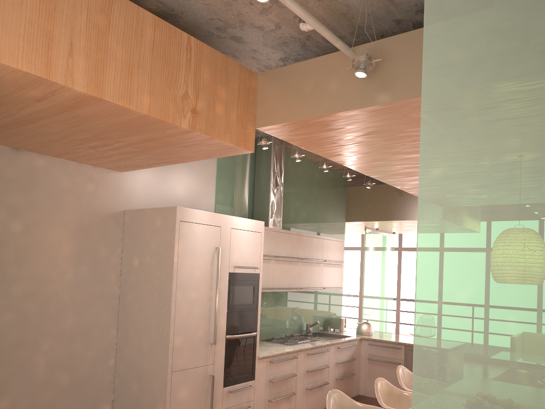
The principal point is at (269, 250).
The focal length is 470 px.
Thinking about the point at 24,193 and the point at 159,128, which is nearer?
the point at 159,128

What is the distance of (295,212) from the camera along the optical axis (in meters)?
6.55

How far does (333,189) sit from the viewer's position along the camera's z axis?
738 cm

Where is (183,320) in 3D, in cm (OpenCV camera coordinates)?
(-73, 59, 398)

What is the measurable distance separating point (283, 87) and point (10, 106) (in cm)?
169

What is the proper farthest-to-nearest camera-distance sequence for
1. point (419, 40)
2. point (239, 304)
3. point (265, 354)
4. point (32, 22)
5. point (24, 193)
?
point (265, 354), point (239, 304), point (24, 193), point (419, 40), point (32, 22)

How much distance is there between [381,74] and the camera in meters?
2.80

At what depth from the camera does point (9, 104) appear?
2.55m

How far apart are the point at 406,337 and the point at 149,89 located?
5.34 meters

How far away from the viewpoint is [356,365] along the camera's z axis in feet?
21.4

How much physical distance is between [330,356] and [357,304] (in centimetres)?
654

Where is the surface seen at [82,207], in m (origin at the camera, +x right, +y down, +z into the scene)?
(-1.60, -0.36, 4.02)

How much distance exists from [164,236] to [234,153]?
3.39 feet

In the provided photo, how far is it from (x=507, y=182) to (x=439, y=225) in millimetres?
227

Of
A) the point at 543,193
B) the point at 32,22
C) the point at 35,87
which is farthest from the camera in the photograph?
the point at 35,87

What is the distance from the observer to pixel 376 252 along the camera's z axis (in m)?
8.71

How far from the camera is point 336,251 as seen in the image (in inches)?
264

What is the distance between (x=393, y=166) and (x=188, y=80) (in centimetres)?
226

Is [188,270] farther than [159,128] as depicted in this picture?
Yes

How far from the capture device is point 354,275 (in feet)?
40.7

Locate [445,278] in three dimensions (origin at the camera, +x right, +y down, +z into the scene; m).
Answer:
(0.55, 0.09, 1.47)

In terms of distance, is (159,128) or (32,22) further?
(159,128)

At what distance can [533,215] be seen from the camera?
133 centimetres
